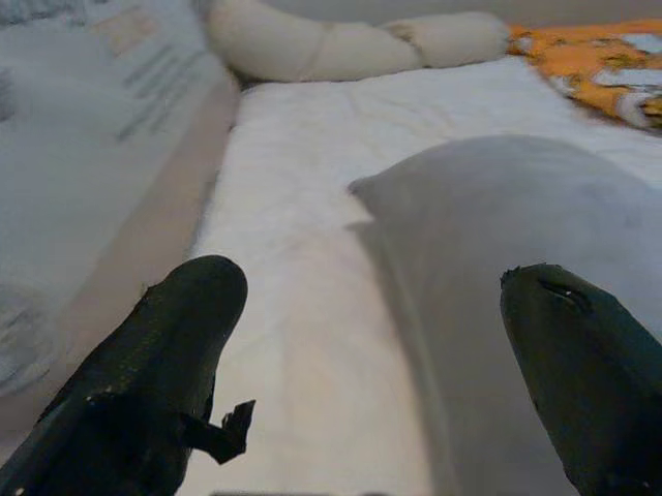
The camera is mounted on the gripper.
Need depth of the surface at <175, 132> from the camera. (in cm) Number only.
57.0

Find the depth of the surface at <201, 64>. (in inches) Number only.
29.3

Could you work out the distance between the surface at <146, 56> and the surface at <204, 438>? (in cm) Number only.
60.7

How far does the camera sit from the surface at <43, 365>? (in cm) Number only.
28.0

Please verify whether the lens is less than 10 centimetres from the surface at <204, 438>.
Yep

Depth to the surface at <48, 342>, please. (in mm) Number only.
288

